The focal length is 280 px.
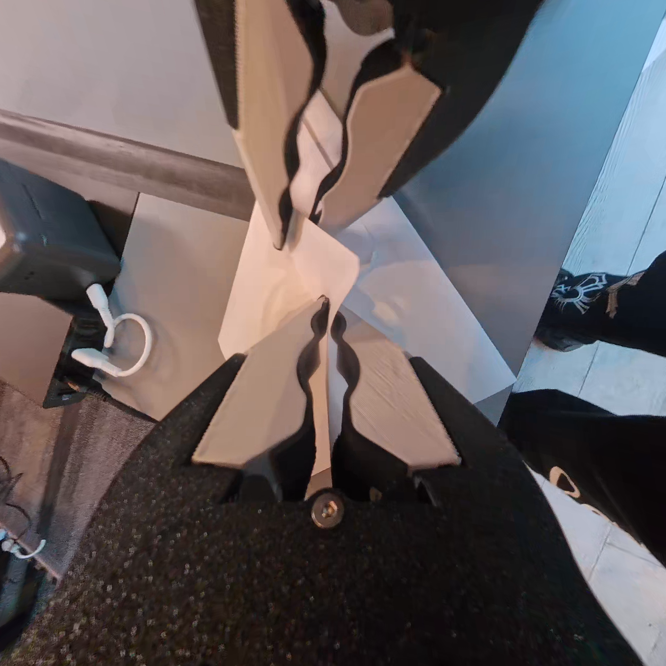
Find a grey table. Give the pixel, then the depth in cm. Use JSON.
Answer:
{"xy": [468, 180], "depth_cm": 15.1}

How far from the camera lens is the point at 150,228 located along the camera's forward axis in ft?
0.658

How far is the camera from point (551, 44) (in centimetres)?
14.2

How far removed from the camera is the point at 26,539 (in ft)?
3.766

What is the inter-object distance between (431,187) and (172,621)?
185mm

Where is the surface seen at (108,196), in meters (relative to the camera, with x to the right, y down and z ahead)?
(-0.168, -0.102, 0.210)

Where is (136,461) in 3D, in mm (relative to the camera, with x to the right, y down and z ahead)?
(-45, 29, 64)

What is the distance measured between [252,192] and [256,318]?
3.23 inches

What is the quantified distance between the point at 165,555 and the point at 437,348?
0.463 ft

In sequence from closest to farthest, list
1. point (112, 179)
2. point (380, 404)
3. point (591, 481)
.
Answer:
1. point (380, 404)
2. point (112, 179)
3. point (591, 481)

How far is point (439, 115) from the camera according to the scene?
9.1 centimetres

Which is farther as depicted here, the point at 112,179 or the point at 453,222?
the point at 112,179

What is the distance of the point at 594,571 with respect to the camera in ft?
2.270

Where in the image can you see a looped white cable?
(126, 335)

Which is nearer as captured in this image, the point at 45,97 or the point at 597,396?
the point at 45,97

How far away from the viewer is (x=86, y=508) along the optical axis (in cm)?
109.4

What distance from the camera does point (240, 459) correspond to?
0.065 meters

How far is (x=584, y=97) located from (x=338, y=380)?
0.192m

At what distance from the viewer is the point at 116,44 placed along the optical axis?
0.209 meters
